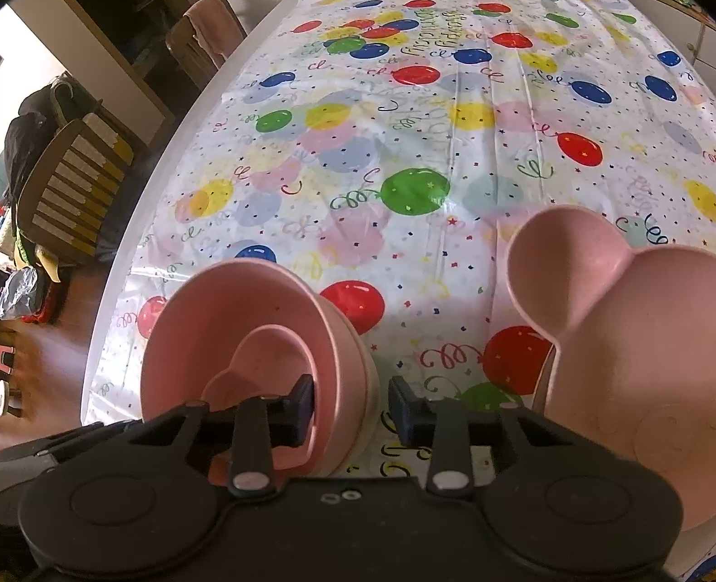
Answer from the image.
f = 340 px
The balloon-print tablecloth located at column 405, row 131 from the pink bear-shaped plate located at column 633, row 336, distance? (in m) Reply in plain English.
About 0.237 m.
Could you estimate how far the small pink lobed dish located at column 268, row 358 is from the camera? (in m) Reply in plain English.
The depth is 0.160 m.
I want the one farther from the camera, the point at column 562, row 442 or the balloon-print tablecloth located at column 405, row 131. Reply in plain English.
I'd go with the balloon-print tablecloth located at column 405, row 131.
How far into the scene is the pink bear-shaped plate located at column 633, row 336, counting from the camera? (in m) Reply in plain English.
It's roughly 0.140 m from the lens.
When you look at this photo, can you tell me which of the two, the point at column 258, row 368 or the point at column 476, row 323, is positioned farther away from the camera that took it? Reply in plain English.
That's the point at column 476, row 323.
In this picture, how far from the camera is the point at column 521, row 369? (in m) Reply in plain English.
The camera is 0.179 m from the point at column 521, row 369.
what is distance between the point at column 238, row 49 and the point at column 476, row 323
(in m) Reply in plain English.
Around 0.593 m, point to point.
